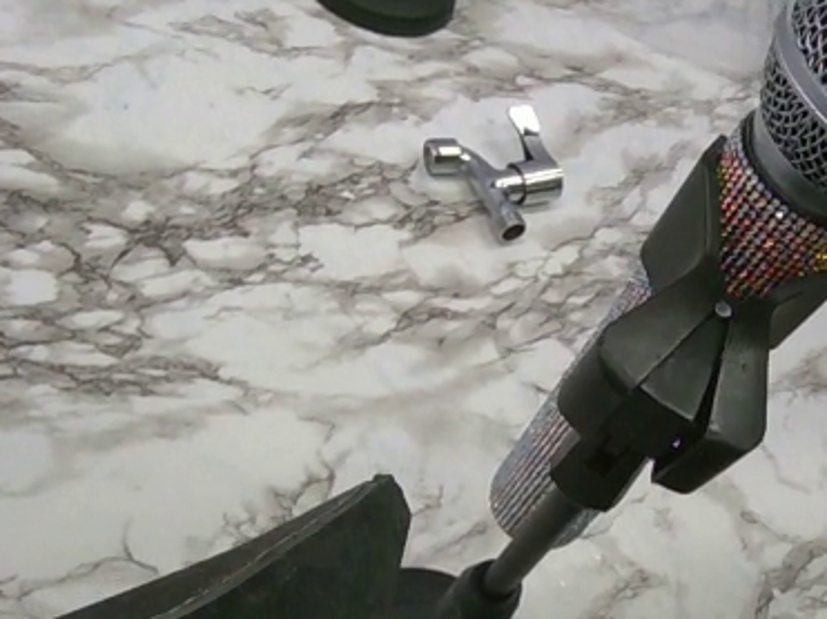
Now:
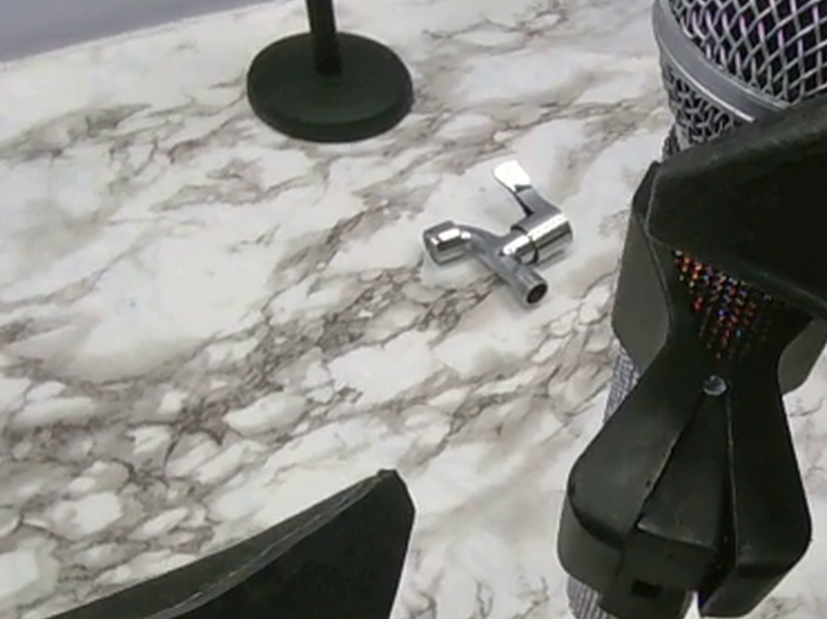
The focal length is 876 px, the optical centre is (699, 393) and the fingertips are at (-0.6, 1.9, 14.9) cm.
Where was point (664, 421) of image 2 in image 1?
[682, 318]
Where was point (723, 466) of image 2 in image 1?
[712, 369]
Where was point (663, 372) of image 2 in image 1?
[689, 286]
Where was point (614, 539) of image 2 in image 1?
[621, 389]
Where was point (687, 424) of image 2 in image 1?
[696, 327]
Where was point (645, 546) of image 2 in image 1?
[635, 408]
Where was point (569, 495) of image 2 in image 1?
[596, 348]
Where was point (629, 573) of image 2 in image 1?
[608, 431]
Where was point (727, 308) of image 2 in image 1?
[744, 261]
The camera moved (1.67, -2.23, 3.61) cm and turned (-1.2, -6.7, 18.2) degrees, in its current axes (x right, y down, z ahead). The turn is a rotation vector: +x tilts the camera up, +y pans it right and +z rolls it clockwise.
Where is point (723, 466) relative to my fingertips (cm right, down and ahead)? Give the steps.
Match in image 1: (712, 369)
Lens distortion: small
Corrected for the turn = (712, 369) rotated by (1.2, 6.7, -18.2) degrees = (802, 332)
Parallax in y = 332 − 466 = -134 px
Pixels from centre = 332 − 393 = -61 px
Depth = (focal length × move down − pixels from centre × move ahead) / parallax = (876 × (-2.23) − (-61) × 3.61) / (-134) = (-1953.48 − (-220.21)) / (-134) = -1733.27 / (-134) = 12.9 cm
Right of the camera = (x − centre x) × depth / focal length = (723 − 699) × 12.9 / 876 = 0.4 cm
Down from the camera = (y − centre y) × depth / focal length = (466 − 393) × 12.9 / 876 = 1.1 cm
From the fingertips = (right, down, depth) − fingertips = (0.4, 1.1, 12.9) − (-0.6, 1.9, 14.9) = (1.0, -0.8, -2.0) cm
Between the fingers? no
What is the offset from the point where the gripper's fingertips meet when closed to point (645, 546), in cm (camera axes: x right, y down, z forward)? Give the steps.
Match in image 1: (635, 408)
Lens distortion: small
Corrected for the turn = (635, 408) rotated by (1.2, 6.7, -18.2) degrees = (741, 393)
Parallax in y = 393 − 546 = -153 px
Pixels from centre = 393 − 393 = 0 px
Depth = (focal length × move down − pixels from centre × move ahead) / parallax = (876 × (-2.23) − 0 × 3.61) / (-153) = (-1953.48 − 0) / (-153) = -1953.48 / (-153) = 12.8 cm
Right of the camera = (x − centre x) × depth / focal length = (645 − 699) × 12.8 / 876 = -0.8 cm
Down from the camera = (y − centre y) × depth / focal length = (546 − 393) × 12.8 / 876 = 2.2 cm
From the fingertips = (right, down, depth) − fingertips = (-0.8, 2.2, 12.8) − (-0.6, 1.9, 14.9) = (-0.2, 0.3, -2.1) cm
Between the fingers? maybe
